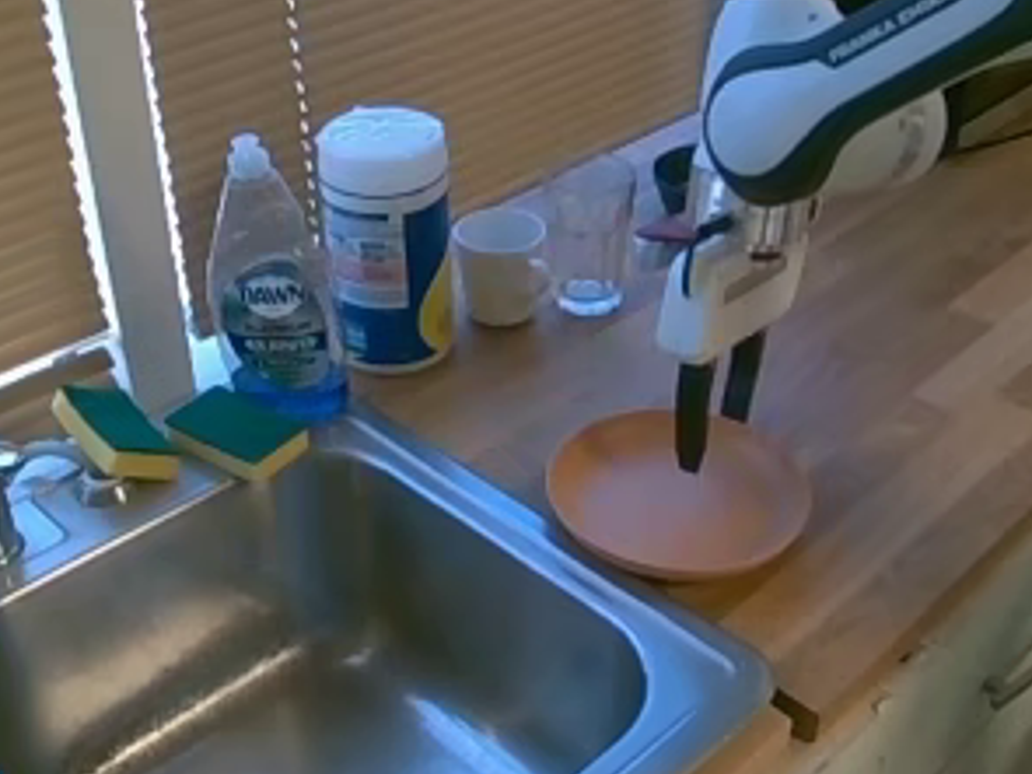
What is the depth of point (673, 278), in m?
0.974
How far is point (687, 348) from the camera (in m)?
0.973
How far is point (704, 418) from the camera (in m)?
1.029
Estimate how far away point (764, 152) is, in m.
0.862
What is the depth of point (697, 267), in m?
0.967
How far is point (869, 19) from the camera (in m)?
0.818
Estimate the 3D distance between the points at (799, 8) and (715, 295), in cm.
20.4
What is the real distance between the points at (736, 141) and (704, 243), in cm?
11.9
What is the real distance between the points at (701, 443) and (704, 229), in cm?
16.9
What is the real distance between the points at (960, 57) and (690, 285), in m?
0.255
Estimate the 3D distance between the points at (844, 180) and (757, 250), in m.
0.136
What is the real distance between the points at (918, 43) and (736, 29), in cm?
19.6
